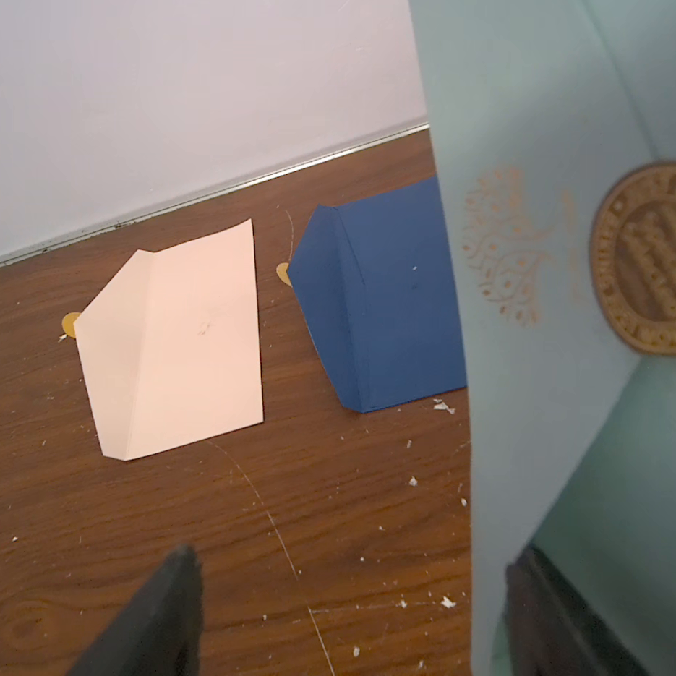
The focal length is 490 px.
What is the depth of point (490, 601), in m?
0.093
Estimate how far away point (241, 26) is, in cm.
46.9
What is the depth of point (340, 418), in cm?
35.0
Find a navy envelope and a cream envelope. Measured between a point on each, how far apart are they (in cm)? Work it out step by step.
Navy envelope: at (370, 264), depth: about 42.8 cm
Cream envelope: at (168, 327), depth: about 44.3 cm
Offset in the image plane: about 19.1 cm
Depth offset = 44.3 - 42.8 = 1.5 cm
Total distance = sqrt(offset in the image plane^2 + depth offset^2) = sqrt(19.1^2 + 1.5^2) = 19.2 cm
